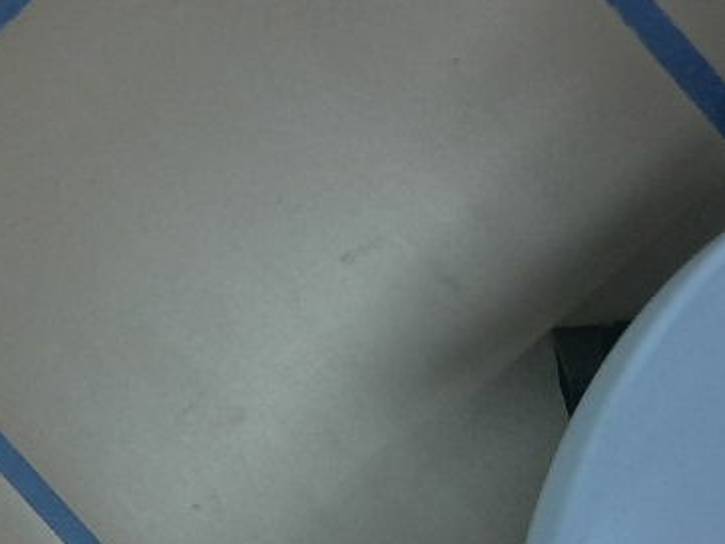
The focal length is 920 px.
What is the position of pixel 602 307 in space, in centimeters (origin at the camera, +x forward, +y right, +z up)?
(26.7, 7.0, -1.0)

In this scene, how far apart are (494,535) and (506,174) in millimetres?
109

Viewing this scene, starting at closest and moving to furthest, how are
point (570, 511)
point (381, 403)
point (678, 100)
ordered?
point (570, 511) → point (678, 100) → point (381, 403)

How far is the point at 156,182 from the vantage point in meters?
0.28

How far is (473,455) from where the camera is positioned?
10.89 inches

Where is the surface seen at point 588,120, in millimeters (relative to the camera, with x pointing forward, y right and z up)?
(262, 64, 43)

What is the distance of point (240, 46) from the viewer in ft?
0.90

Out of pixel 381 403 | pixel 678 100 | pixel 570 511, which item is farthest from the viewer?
pixel 381 403

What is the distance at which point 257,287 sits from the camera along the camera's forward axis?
281 mm

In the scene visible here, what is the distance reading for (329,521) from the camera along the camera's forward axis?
0.28m

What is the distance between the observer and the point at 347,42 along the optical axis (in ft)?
0.89

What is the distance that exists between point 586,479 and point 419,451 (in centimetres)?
11.7

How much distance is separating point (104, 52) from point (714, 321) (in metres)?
0.19

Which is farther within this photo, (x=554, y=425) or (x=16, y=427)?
(x=16, y=427)

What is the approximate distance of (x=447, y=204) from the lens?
270 millimetres

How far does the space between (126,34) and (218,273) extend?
0.08 m

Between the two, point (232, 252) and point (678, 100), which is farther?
point (232, 252)

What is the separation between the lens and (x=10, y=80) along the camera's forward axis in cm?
28.5

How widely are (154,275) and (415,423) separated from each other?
92 mm

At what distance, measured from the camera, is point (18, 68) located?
0.28 meters

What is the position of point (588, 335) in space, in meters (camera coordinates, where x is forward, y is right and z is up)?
(0.264, 0.065, -0.018)

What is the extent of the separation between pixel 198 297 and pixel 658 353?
14.3 centimetres

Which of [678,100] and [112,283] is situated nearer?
[678,100]
